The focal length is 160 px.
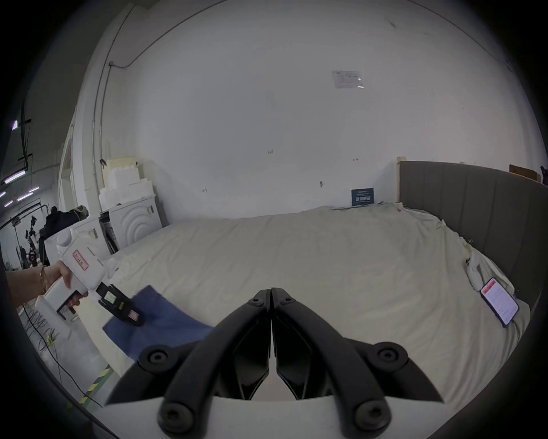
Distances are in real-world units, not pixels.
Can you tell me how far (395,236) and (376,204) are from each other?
0.540m

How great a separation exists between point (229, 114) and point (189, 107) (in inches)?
17.87

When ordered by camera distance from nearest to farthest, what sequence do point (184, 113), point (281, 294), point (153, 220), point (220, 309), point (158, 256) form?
point (281, 294), point (220, 309), point (158, 256), point (184, 113), point (153, 220)

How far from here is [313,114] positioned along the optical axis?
97.7 cm

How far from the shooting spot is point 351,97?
865 mm

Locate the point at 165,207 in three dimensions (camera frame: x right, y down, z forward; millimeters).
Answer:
(-1182, -131, 1517)

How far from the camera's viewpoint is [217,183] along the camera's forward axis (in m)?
1.298

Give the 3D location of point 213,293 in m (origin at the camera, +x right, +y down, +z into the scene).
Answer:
(-0.182, 0.221, 0.437)

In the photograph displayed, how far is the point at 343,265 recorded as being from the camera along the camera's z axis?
46.5 cm

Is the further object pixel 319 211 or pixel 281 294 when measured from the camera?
pixel 319 211

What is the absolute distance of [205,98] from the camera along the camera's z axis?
3.493ft

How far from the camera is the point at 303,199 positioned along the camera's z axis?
118.9cm

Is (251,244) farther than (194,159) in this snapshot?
No

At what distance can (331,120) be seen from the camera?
0.965 m

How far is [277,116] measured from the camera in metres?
1.031

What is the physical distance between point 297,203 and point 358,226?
0.581 m

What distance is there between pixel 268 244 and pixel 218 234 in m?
0.370

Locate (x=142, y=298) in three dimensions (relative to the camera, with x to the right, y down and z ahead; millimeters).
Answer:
(-342, 204, 297)

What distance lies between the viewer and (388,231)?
57.9 centimetres

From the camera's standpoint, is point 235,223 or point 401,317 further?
point 235,223

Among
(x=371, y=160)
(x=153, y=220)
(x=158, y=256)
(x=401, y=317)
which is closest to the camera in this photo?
(x=401, y=317)

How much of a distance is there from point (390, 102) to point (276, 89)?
0.878 metres

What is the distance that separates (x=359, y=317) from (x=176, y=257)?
0.776m
